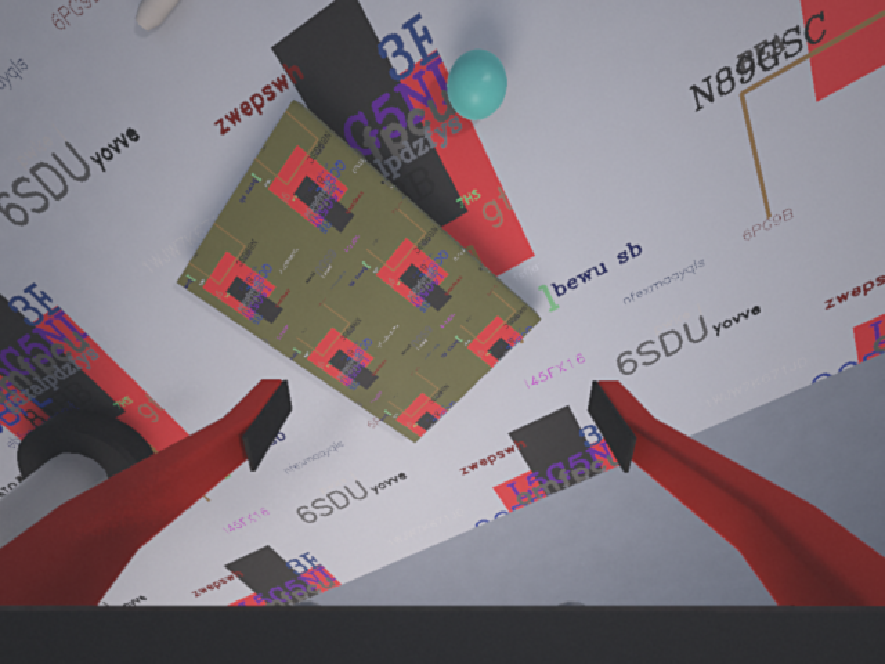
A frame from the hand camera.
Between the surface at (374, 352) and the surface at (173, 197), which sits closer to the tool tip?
the surface at (374, 352)
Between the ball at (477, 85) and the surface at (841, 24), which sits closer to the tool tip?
the ball at (477, 85)
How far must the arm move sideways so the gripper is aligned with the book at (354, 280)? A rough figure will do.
left: 0.05 meters
